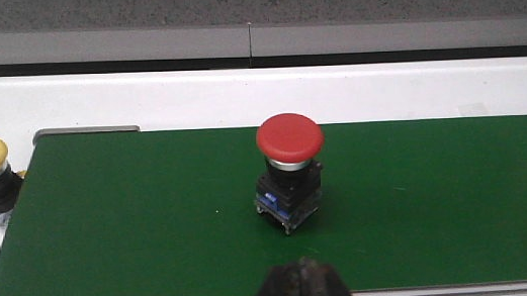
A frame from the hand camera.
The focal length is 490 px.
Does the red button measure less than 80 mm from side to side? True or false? True
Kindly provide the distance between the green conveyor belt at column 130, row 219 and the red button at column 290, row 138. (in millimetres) Straight line: 129 mm.
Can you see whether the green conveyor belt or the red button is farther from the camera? It's the green conveyor belt.
